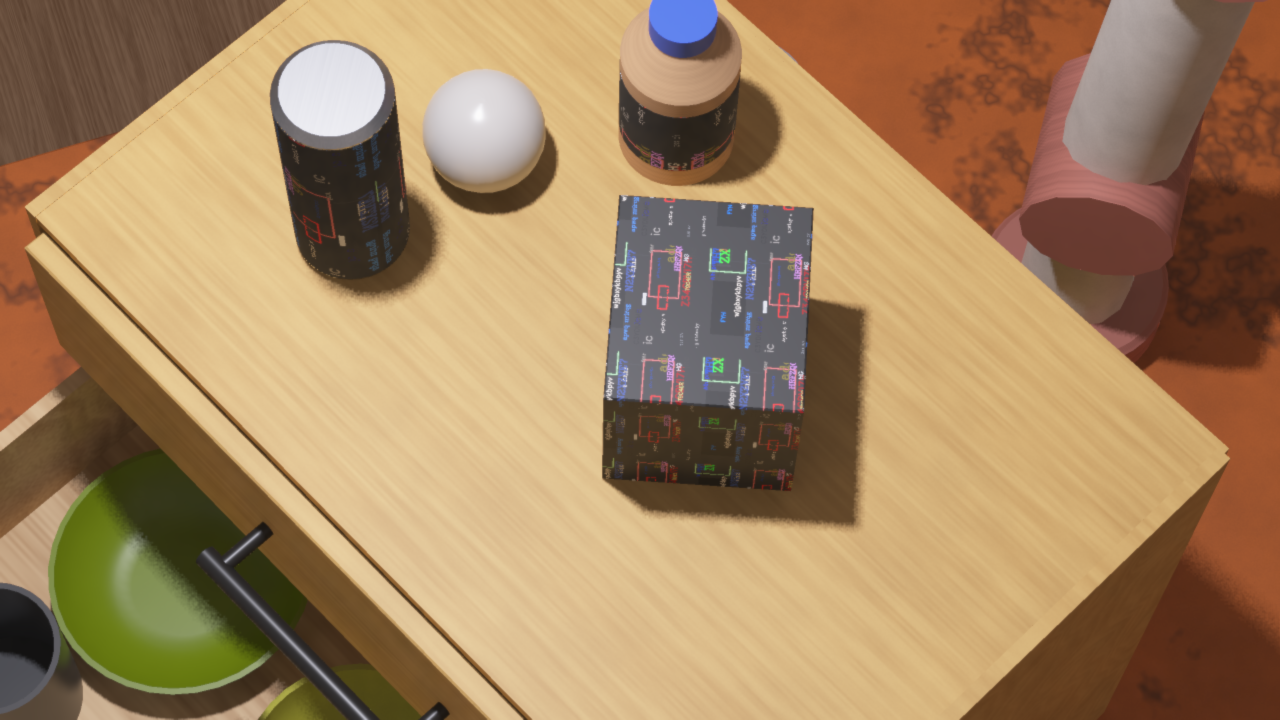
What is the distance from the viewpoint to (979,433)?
4.575ft

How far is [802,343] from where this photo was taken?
131.3cm

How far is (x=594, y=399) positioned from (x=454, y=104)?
0.147 m

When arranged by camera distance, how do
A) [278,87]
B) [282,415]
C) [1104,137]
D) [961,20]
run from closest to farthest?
[278,87] → [282,415] → [1104,137] → [961,20]

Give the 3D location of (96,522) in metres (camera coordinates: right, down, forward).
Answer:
(-0.282, 0.084, 1.606)

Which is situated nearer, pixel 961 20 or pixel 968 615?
pixel 968 615

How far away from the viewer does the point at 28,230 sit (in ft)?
6.031

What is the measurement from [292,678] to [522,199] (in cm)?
30.8

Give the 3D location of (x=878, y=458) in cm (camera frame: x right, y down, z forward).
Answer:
(10.7, 4.4, 138.9)

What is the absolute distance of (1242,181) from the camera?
1866 mm

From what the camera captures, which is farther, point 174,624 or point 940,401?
point 174,624

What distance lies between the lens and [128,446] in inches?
64.62

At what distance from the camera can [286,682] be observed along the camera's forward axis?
5.212 ft

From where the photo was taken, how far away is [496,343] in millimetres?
1409

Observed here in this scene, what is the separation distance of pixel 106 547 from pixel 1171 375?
0.629m

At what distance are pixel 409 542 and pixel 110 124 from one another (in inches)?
52.01

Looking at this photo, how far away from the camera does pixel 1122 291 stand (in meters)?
1.763
